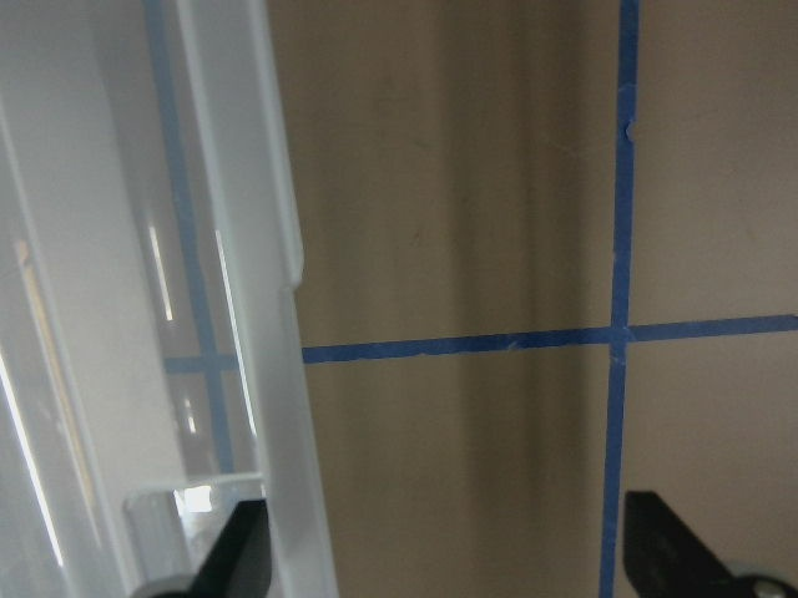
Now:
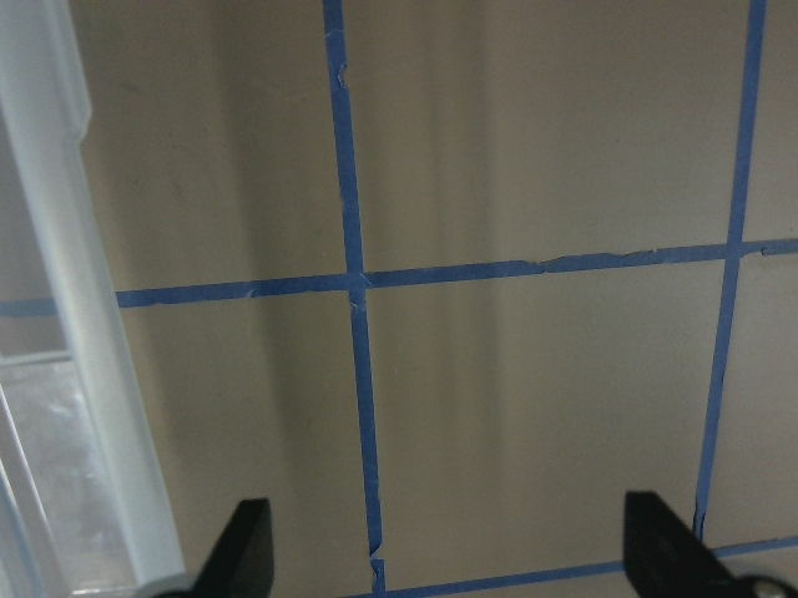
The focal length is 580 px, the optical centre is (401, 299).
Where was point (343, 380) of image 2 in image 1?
[593, 434]
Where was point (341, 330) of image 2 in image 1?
[597, 384]
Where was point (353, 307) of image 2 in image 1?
[613, 360]
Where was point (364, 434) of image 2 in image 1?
[608, 490]
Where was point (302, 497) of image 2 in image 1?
[537, 553]
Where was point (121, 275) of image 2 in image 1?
[390, 326]
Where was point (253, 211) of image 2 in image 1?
[526, 263]
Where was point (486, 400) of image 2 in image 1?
[737, 459]
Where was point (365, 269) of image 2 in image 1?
[630, 322]
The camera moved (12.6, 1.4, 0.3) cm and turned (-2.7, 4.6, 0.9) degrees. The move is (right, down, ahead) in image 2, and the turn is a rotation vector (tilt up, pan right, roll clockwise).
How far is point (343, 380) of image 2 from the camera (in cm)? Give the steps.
Same point in image 1: (593, 434)
Lens distortion: small
With the camera's turn undone = (593, 434) rotated by (2.7, -4.6, -0.9) degrees = (543, 400)
Shift in x = 543 - 343 = 200 px
Pixels from centre = 543 - 401 = 142 px
Depth = (focal length * move right - pixels from centre * move ahead) / shift = (580 * 12.6 - 142 * 0.3) / 200 = (7308 - 42.6) / 200 = 7265.4 / 200 = 36.3 cm
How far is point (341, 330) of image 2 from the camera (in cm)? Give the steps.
Same point in image 1: (597, 384)
Lens distortion: small
With the camera's turn undone = (597, 384) rotated by (2.7, -4.6, -0.9) degrees = (546, 352)
Shift in x = 546 - 341 = 205 px
Pixels from centre = 546 - 401 = 145 px
Depth = (focal length * move right - pixels from centre * move ahead) / shift = (580 * 12.6 - 145 * 0.3) / 205 = (7308 - 43.5) / 205 = 7264.5 / 205 = 35.4 cm
